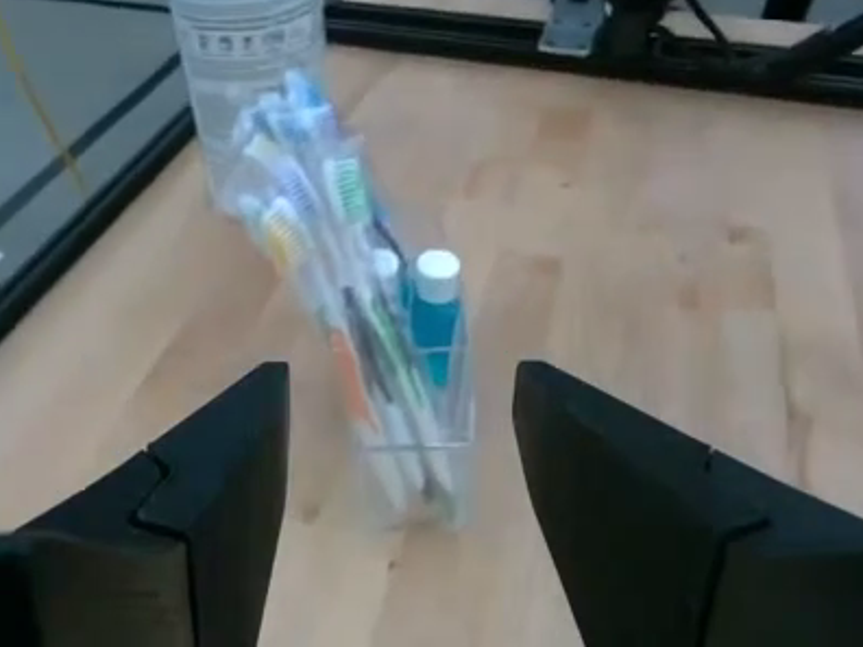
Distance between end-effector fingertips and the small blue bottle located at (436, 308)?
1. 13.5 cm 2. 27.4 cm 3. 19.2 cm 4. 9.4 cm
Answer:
2
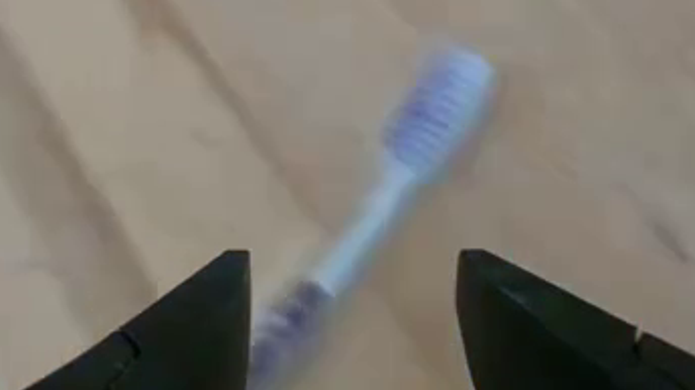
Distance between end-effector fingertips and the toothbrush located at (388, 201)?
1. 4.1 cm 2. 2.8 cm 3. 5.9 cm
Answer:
3
